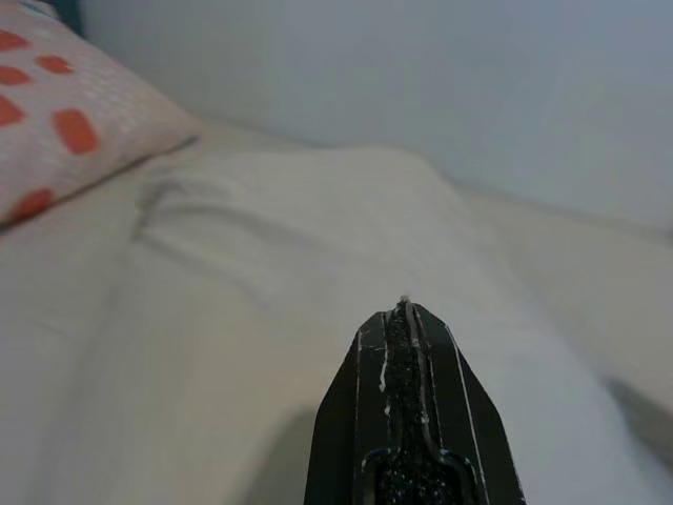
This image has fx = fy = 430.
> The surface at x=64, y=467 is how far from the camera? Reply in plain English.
Its depth is about 6.8 inches.
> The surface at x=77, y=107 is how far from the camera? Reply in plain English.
Its depth is about 22.2 inches.
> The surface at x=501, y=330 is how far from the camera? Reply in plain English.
Its depth is about 8.7 inches.
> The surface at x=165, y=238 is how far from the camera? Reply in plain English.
Its depth is about 11.7 inches.
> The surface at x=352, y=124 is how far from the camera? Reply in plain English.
Its depth is about 33.5 inches.
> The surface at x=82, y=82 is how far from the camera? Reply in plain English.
Its depth is about 23.5 inches.
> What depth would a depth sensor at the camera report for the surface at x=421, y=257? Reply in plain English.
It's 10.7 inches away.
